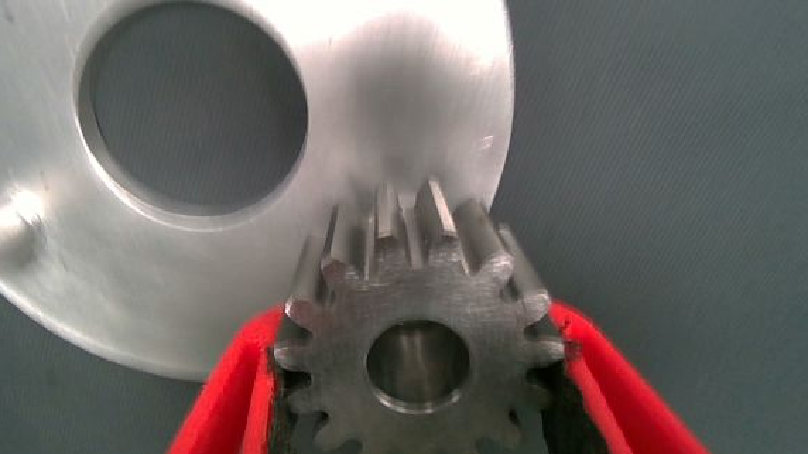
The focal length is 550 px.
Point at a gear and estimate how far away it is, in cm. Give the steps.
Location: (421, 342)
Edge pixels: (333, 213), (476, 442)
Apparent size = √((476 − 333)² + (442 − 213)²) = 270 px
Real size ≈ 4.1 cm
Depth = focal length × real size ÷ apparent size = 550 × 4.1 ÷ 270 = 8.4 cm
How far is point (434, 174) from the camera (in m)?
0.118
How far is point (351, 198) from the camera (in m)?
0.120
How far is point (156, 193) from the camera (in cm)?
12.8
